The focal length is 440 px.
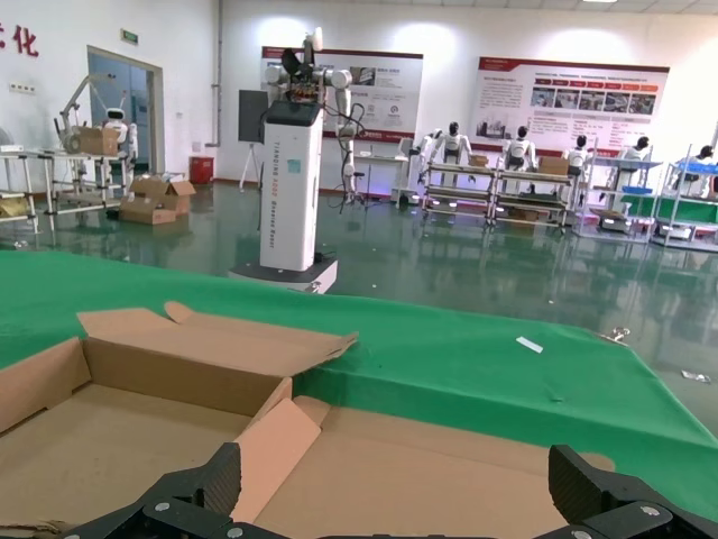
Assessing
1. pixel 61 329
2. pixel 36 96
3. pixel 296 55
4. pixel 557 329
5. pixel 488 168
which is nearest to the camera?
pixel 61 329

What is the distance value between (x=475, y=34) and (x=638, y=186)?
9.810 feet

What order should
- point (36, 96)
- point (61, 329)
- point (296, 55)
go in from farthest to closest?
1. point (36, 96)
2. point (296, 55)
3. point (61, 329)

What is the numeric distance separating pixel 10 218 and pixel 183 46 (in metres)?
3.63

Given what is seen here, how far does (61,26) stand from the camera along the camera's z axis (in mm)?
4720

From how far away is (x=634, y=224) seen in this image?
18.715 ft

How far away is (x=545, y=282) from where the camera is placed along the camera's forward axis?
3.75m

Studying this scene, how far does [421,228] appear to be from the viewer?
17.424 ft

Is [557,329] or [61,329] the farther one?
[557,329]

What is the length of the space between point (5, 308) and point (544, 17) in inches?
272.62

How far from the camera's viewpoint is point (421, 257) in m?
4.17

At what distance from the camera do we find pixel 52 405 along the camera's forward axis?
1.453ft

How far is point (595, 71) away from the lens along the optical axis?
585.0 cm

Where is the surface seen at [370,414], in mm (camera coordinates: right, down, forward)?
(10, 157, 483)

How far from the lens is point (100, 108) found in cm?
537.6

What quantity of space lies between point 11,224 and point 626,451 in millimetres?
5267

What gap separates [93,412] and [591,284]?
403.2 centimetres

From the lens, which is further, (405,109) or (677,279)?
(405,109)

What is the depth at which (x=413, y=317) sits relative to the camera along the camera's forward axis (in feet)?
2.44

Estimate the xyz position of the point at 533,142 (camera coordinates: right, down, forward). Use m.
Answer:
(2.427, -1.837, 6.173)

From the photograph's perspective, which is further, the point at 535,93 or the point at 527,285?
the point at 535,93

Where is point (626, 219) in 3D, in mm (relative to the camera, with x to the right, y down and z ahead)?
(3407, -678, 5601)

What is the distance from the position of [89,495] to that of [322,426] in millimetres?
206
